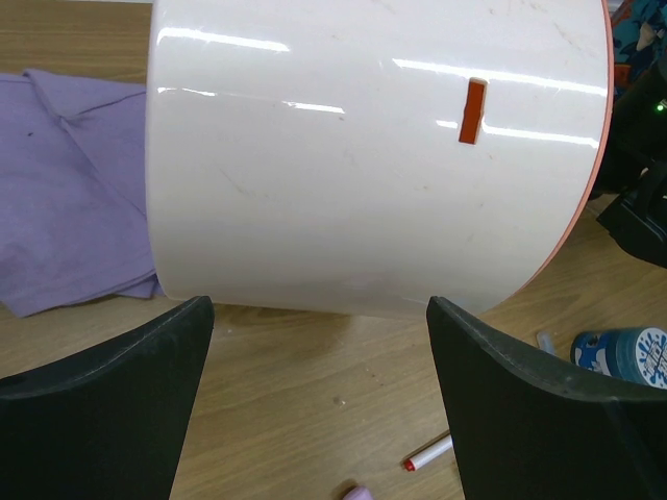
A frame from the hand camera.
Question: For the spot at pixel 442,241 and the spot at pixel 552,398, how much farther from the camera is the first? Measure in cm.
Answer: 9.9 cm

Question: For the spot at pixel 466,318 and the spot at pixel 30,403, how much farther from the camera is the first? Measure in cm.
Answer: 5.7 cm

Question: For the spot at pixel 596,244 and the spot at pixel 336,303, how much farther from the camera is the first? Measure in cm.
Answer: 29.0 cm

Question: Estimate depth: the spot at pixel 157,426. Measure in cm.
Answer: 10.5 cm

Question: Can you estimate how far the spot at pixel 157,426 is from the spot at pixel 466,318? Measure in cm.
Answer: 8.9 cm

